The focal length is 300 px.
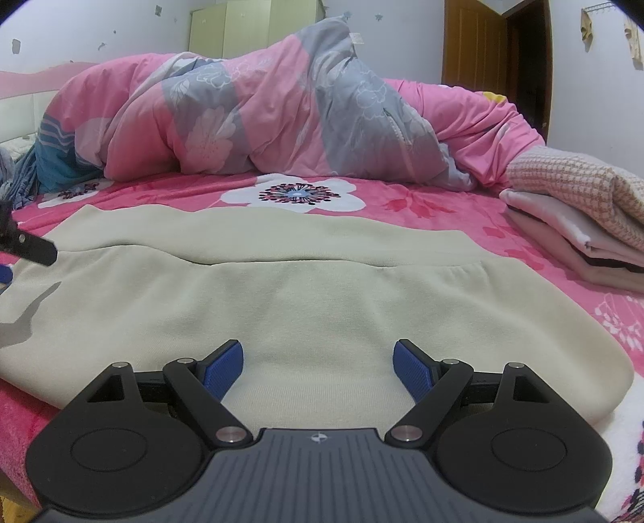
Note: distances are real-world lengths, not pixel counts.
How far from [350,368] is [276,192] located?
425 mm

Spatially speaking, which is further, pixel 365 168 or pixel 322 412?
pixel 365 168

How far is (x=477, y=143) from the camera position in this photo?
0.59 m

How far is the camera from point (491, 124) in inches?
22.42

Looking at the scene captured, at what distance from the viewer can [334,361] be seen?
0.466 feet

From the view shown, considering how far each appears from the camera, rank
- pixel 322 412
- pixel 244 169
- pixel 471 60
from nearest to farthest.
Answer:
pixel 322 412 → pixel 244 169 → pixel 471 60

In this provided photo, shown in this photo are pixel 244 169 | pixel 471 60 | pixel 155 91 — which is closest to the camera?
pixel 155 91

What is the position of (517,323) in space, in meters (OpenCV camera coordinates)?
(0.115, 0.027, 0.146)

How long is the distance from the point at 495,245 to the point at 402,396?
320 millimetres

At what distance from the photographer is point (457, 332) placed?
0.495ft

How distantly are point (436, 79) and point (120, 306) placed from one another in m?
2.63

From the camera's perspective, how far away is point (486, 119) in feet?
1.86

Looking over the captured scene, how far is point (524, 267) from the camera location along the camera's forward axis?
0.18 metres

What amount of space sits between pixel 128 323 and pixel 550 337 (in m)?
0.24

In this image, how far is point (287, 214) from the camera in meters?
0.25

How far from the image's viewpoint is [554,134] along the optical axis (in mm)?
1267

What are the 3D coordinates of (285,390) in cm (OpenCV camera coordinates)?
(-1.5, 5.1, 12.8)

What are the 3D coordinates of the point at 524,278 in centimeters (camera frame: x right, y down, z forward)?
(14.3, 0.1, 17.5)

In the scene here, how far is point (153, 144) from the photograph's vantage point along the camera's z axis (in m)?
0.50

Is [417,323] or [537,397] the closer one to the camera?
[537,397]

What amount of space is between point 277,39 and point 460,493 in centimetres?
237.8

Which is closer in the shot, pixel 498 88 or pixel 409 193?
pixel 409 193

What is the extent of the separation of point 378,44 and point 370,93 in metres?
2.08
